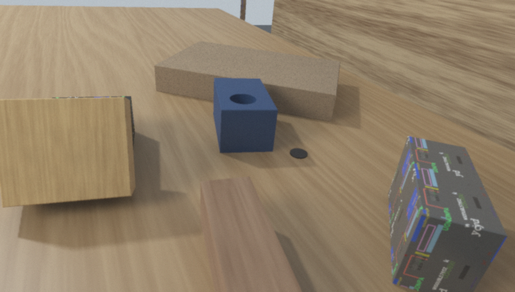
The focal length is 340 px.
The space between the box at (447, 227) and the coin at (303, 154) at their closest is 8.6 cm.
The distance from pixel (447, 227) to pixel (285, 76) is 30.6 cm.
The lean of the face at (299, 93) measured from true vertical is 0 degrees.
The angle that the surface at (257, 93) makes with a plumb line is 89 degrees.
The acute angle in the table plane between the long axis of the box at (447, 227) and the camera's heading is 15 degrees.
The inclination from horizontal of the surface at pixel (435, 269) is 90 degrees.
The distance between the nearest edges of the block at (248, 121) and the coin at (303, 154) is 1.8 cm.
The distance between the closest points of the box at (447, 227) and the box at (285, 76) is 14.6 cm.
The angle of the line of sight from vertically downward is 60 degrees.
